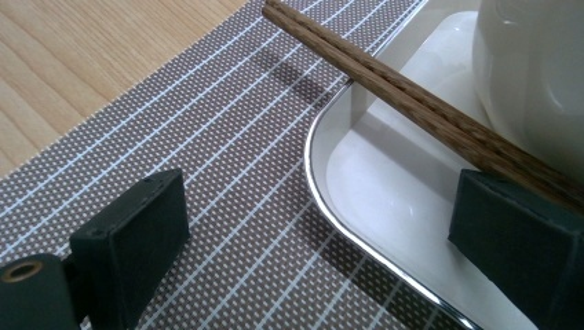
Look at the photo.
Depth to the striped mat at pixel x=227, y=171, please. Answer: 110 millimeters
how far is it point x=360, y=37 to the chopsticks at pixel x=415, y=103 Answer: 70 millimeters
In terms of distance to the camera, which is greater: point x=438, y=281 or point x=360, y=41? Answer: Point x=360, y=41
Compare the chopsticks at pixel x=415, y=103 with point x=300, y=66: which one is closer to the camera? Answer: The chopsticks at pixel x=415, y=103
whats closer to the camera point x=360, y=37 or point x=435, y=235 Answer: Point x=435, y=235
